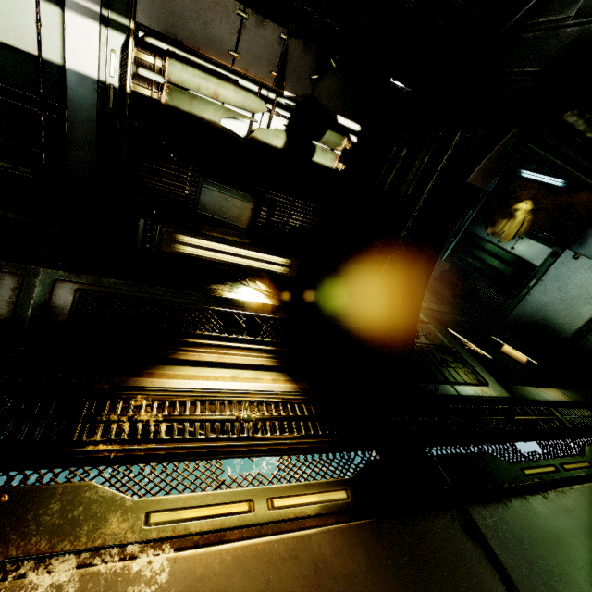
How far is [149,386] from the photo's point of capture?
247 centimetres

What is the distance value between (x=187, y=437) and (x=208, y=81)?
3865 mm

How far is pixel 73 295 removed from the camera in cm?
261

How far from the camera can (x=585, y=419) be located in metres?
4.65

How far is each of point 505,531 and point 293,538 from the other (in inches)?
76.4

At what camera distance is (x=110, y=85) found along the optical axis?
336 cm

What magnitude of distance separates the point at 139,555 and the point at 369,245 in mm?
4014

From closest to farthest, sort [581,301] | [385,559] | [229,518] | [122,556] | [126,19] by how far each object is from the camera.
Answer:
[122,556], [229,518], [385,559], [126,19], [581,301]

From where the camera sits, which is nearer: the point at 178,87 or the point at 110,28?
the point at 110,28

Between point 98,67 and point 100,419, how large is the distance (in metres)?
3.67

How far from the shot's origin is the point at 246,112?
4.02 m

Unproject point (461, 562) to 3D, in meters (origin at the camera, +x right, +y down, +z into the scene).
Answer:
(1.21, 1.96, 2.17)

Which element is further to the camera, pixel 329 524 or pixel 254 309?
pixel 254 309

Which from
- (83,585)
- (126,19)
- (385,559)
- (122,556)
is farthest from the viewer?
(126,19)

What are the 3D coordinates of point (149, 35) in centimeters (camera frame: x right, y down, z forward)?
(-167, -297, 337)

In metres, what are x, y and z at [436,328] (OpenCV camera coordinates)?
(2.63, 0.62, 5.56)

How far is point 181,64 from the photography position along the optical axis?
134 inches

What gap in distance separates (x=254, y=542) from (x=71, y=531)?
1007 mm

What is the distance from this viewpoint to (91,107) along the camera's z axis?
3.43 metres

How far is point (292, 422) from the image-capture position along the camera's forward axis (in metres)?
2.65

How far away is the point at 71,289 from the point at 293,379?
223cm

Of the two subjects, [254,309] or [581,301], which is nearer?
[254,309]

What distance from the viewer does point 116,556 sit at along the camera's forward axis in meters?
1.57
